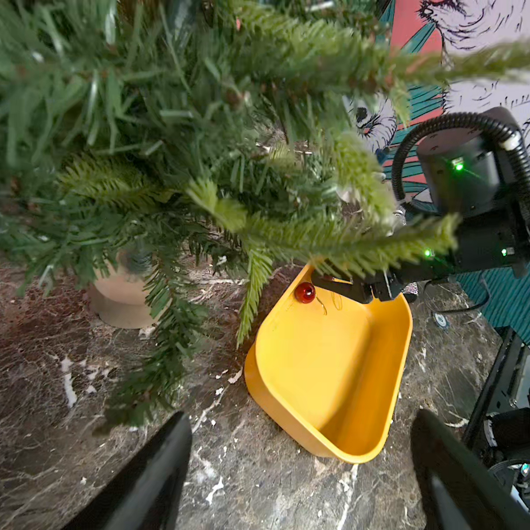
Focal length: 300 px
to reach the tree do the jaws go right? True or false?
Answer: false
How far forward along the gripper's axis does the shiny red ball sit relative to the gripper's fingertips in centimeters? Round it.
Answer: approximately 27cm
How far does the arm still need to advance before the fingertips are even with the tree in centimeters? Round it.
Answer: approximately 3cm
